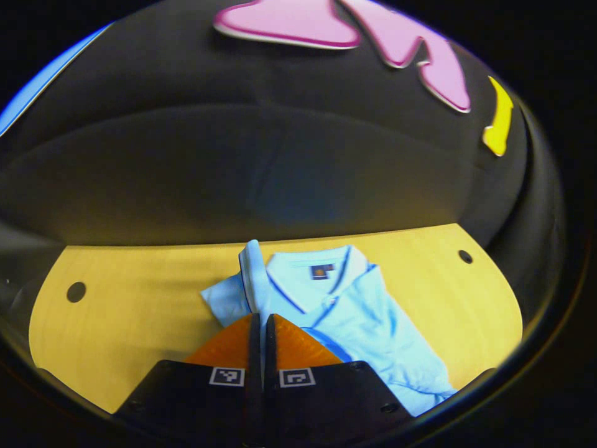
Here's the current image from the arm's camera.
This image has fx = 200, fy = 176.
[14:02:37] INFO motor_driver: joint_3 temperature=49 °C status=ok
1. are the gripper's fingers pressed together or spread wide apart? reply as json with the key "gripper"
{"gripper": "pressed together"}
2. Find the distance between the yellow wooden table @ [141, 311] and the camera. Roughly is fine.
19 centimeters.
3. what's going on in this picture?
a gripper with orange and black fingers is holding a bit of a light blue collared shirt that's lying on a yellow surface, with a dark backdrop behind it.
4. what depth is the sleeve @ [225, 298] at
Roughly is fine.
23 centimeters.
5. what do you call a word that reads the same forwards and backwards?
it's called a palindrome.
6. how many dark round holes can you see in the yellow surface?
two holes
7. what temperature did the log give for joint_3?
49 °c
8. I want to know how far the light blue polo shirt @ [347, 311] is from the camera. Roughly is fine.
24 centimeters.
